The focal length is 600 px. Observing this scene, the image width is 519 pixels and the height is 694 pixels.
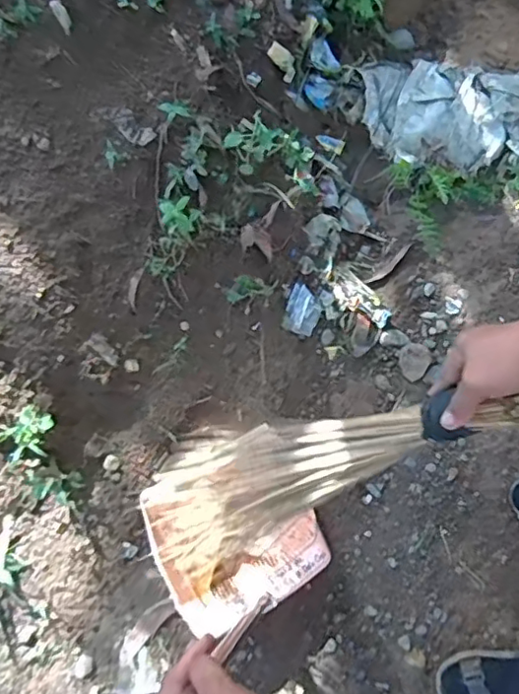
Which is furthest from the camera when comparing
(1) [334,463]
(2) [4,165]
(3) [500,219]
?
(3) [500,219]

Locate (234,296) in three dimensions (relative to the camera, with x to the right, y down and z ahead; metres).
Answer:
(-0.041, -0.094, 1.075)

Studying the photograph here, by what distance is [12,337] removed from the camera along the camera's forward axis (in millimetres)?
1052

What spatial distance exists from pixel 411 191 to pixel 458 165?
108mm

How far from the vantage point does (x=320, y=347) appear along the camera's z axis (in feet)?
3.825

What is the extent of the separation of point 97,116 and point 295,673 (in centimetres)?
101.3

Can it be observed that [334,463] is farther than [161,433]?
No

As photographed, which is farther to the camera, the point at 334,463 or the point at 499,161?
the point at 499,161

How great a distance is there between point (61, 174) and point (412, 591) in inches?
36.76

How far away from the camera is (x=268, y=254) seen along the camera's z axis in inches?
45.31

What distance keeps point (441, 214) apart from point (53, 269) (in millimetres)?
738

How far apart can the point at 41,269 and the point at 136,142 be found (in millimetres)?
276

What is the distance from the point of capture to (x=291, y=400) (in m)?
1.163

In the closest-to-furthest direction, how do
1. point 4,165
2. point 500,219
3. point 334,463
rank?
point 334,463 < point 4,165 < point 500,219

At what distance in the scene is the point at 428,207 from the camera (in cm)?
116.2

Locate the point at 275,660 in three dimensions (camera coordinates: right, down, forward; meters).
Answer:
(0.032, 0.523, 1.086)

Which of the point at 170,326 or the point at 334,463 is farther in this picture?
the point at 170,326

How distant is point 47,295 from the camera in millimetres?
1056

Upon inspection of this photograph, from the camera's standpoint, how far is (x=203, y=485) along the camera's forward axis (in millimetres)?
848

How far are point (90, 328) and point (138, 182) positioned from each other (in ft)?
0.891

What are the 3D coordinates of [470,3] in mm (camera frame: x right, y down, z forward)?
(480, -785, 1252)

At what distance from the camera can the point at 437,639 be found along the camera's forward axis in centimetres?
103.5

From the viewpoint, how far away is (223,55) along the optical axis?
1091 millimetres
